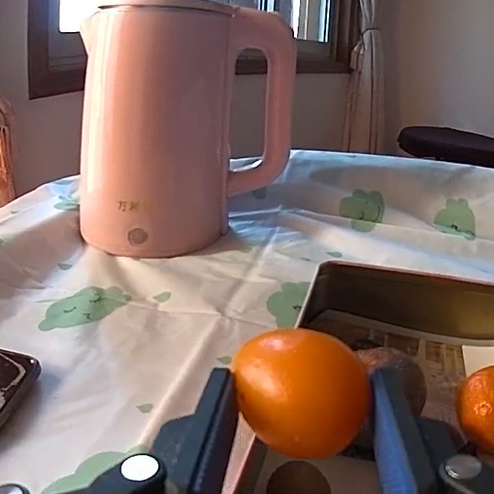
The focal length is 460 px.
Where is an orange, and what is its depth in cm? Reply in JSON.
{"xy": [304, 393], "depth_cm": 10.5}
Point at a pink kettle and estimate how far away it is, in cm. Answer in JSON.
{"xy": [155, 184], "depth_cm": 34.9}
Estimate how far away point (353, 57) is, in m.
2.24
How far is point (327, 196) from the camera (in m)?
0.45
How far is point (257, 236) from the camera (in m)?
0.42
